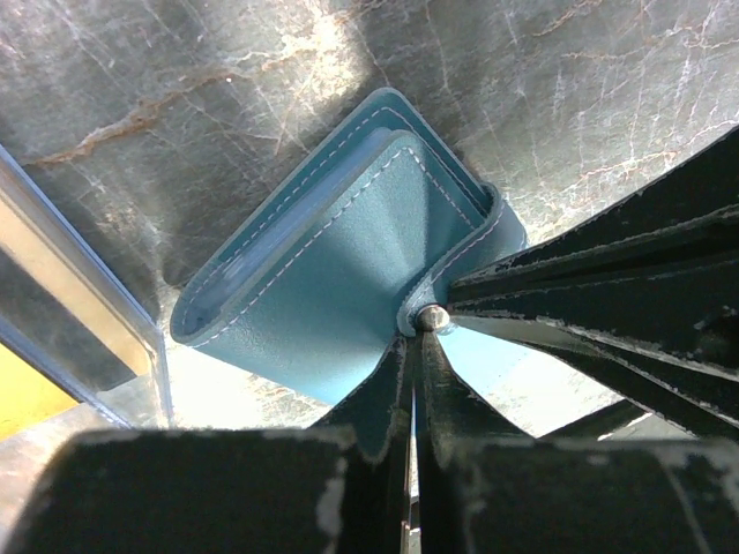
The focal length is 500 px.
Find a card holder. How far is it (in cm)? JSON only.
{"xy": [381, 222], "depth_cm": 11.8}
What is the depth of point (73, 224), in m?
0.10
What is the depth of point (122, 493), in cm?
3.1
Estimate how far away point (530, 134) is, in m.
0.14
